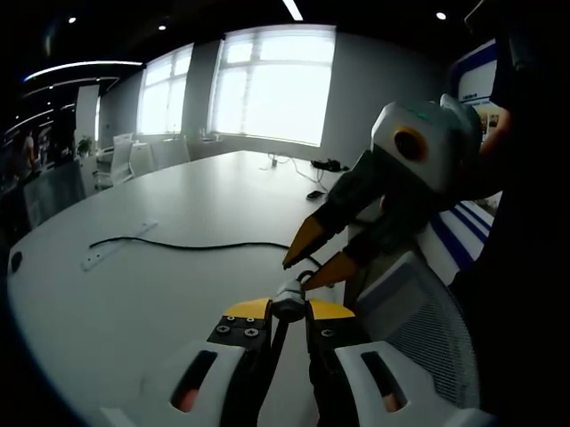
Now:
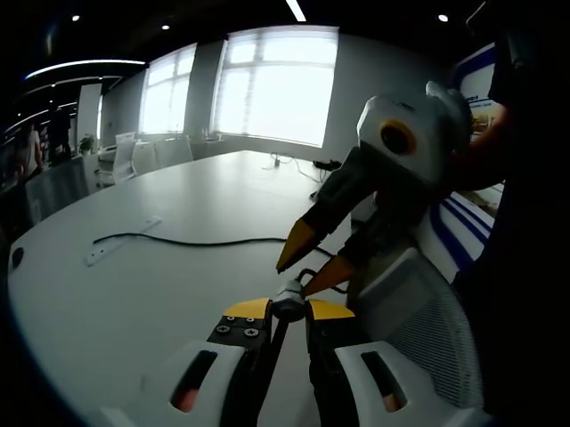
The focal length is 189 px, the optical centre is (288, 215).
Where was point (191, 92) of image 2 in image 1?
[188, 92]
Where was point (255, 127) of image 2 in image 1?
[252, 127]
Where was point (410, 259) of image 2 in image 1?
[407, 263]
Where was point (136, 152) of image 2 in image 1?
[134, 153]
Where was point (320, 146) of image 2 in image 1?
[318, 145]
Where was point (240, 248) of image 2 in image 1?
[236, 251]
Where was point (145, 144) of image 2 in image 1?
[142, 145]
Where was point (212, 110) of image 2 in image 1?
[209, 110]
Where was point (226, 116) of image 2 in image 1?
[224, 116]
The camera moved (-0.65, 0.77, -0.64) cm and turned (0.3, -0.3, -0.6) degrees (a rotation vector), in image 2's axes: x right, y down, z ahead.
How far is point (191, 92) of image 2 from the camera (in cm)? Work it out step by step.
In image 1: (188, 92)
Lens distortion: too large to triangulate
Depth ≈ 254.3 cm
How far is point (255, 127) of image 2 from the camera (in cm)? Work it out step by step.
In image 1: (252, 127)
Lens distortion: too large to triangulate
Depth ≈ 250.1 cm
